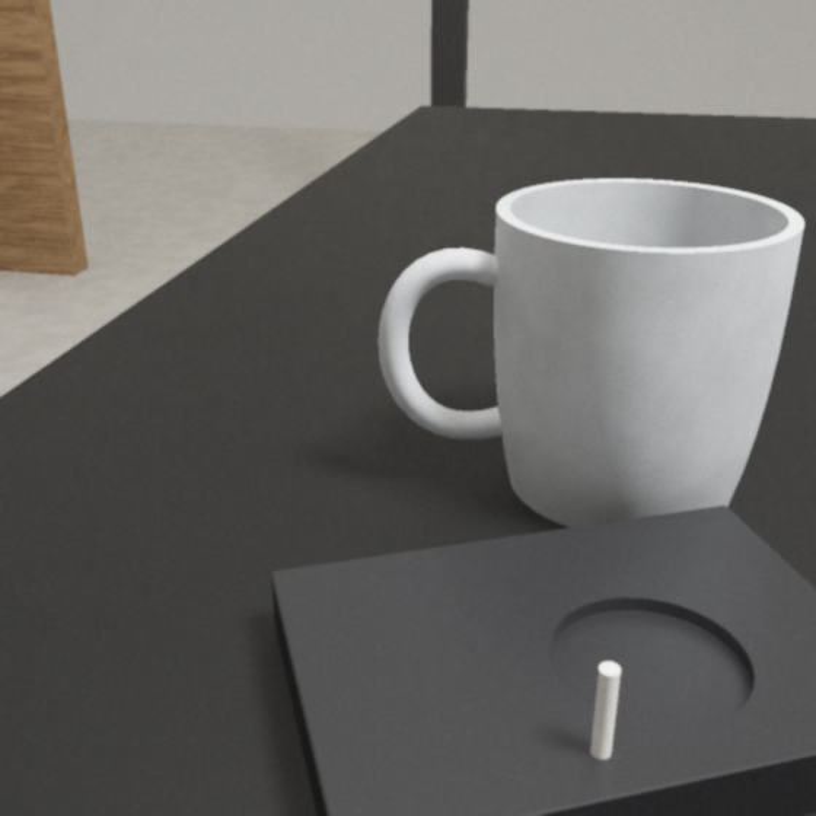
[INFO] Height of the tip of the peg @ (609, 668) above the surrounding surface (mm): 23
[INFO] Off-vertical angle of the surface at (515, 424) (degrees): 7
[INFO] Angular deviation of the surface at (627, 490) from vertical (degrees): 9
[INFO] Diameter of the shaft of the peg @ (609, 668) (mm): 4
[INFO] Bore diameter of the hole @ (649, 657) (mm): 49
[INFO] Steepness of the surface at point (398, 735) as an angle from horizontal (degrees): 0
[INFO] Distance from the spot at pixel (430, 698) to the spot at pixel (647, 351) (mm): 120
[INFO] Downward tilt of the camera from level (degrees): 25
